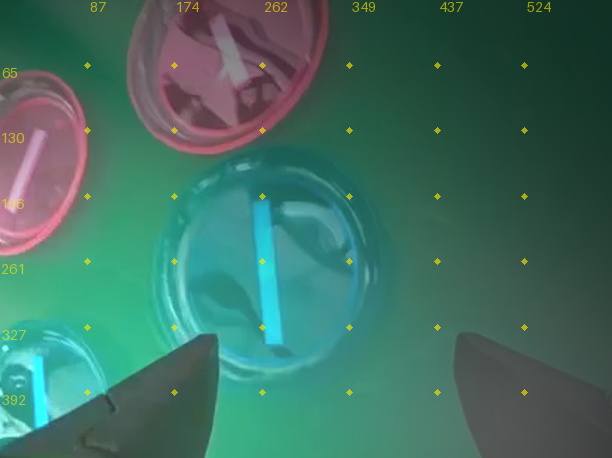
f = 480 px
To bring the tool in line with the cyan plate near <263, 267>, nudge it left.
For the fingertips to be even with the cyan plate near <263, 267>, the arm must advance 20 centimetres.
